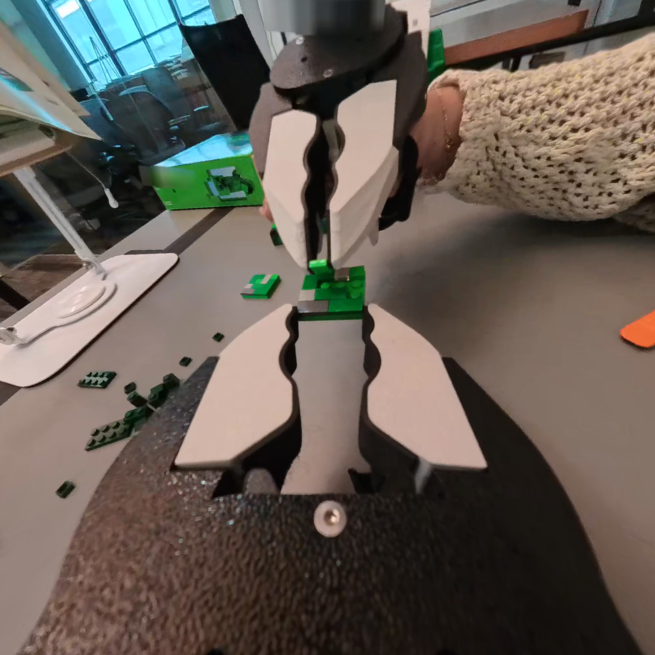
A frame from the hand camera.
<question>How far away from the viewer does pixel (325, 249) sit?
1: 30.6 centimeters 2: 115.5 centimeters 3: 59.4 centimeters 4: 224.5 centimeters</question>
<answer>1: 30.6 centimeters</answer>
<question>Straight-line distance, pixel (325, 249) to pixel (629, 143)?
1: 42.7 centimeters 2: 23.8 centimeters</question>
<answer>2: 23.8 centimeters</answer>
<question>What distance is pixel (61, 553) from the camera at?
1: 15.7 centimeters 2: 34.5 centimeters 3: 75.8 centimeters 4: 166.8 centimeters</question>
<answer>1: 15.7 centimeters</answer>
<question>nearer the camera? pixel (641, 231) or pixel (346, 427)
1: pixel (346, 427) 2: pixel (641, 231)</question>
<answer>1: pixel (346, 427)</answer>
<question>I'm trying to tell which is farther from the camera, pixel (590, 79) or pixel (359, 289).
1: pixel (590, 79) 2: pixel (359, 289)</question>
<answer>1: pixel (590, 79)</answer>
